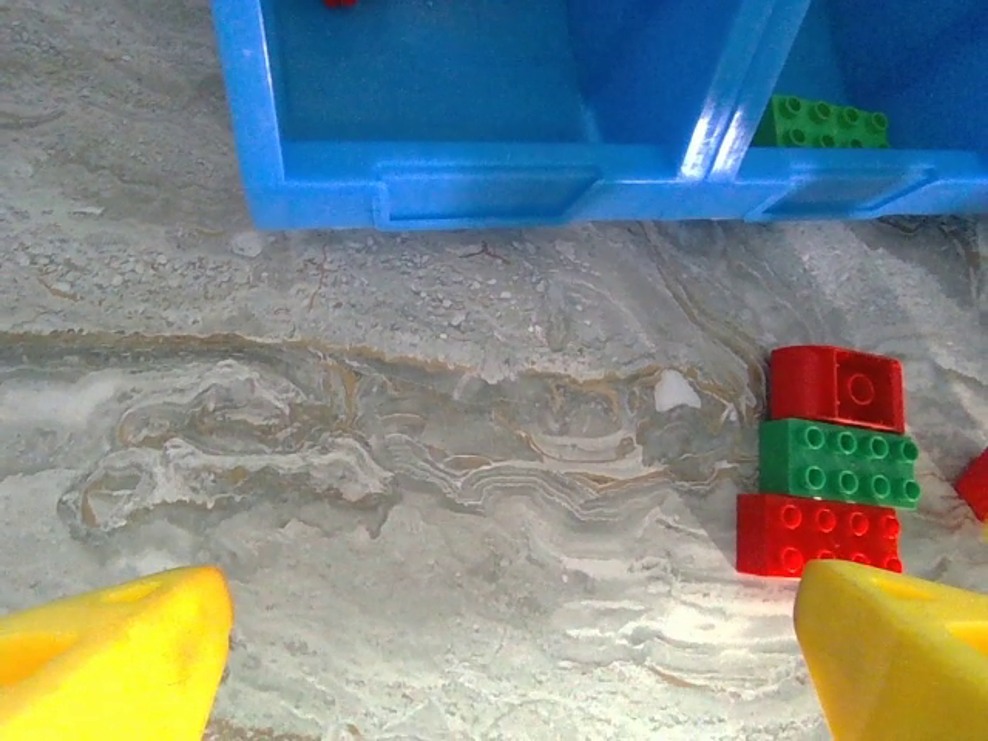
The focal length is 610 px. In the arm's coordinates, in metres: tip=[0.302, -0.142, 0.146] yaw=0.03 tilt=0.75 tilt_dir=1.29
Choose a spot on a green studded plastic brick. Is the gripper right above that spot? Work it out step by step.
Green studded plastic brick: at (808, 459)
Where the gripper would land: (410, 561)
Error right in the picture ≈ 0.157 m
Error up in the picture ≈ 0.038 m
Picture right, in the arm's axes = (cos(yaw), sin(yaw)) = (cos(0.03), sin(0.03)) = (1.000, 0.030)
Picture up, in the arm's axes = (-sin(yaw), cos(yaw)) = (-0.030, 1.000)
Move = error right · picture right + error up · picture up = 0.157 · (1.000, 0.030) + 0.038 · (-0.030, 1.000) = (0.156, 0.043) m
Goal = tip + move = (0.302, -0.142) + (0.156, 0.043) = (0.458, -0.099) m
Distance to move = √(0.156² + 0.043²) = 0.162 m
Lined up (within 0.02 m)? 0.162 ≥ 0.02, so no
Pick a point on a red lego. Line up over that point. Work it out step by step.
Red lego: at (783, 531)
Where the gripper would land: (410, 561)
Error right in the picture ≈ 0.142 m
Error up in the picture ≈ 0.010 m
Picture right, in the arm's axes = (cos(yaw), sin(yaw)) = (cos(0.03), sin(0.03)) = (1.000, 0.030)
Picture up, in the arm's axes = (-sin(yaw), cos(yaw)) = (-0.030, 1.000)
Move = error right · picture right + error up · picture up = 0.142 · (1.000, 0.030) + 0.010 · (-0.030, 1.000) = (0.142, 0.014) m
Goal = tip + move = (0.302, -0.142) + (0.142, 0.014) = (0.444, -0.128) m
Distance to move = √(0.142² + 0.014²) = 0.143 m
Already lined up (within 0.02 m)? 0.143 ≥ 0.02, so no
